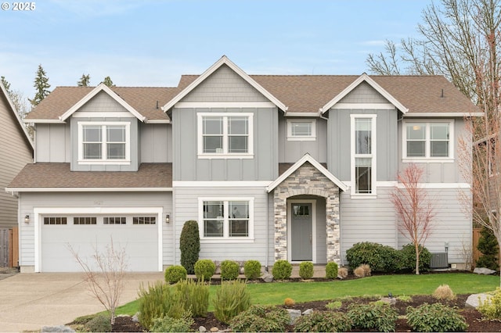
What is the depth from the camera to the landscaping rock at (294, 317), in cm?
1154.7
